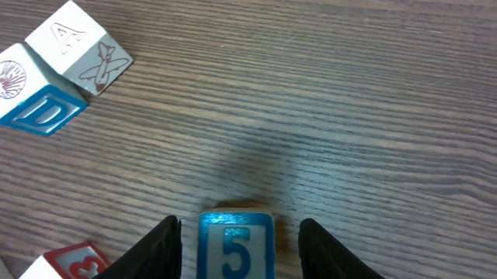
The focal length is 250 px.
In which lateral direction, left or right, does the white cube at (73,43) sit relative to the gripper?
left
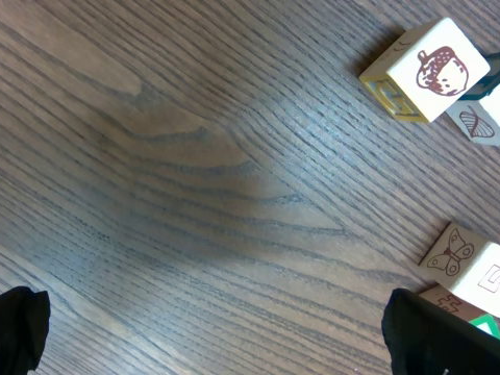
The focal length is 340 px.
In which lateral direction, left or right, does the butterfly cube at (480,271) sit relative to the gripper?
right
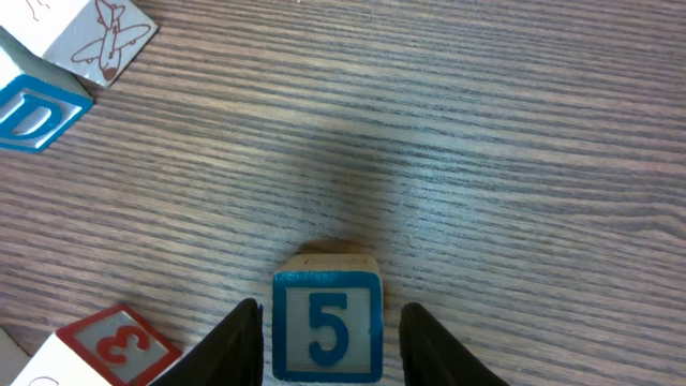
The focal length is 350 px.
In which lateral direction, left or right, does the white cube at (87,33) sit relative to the gripper?
left
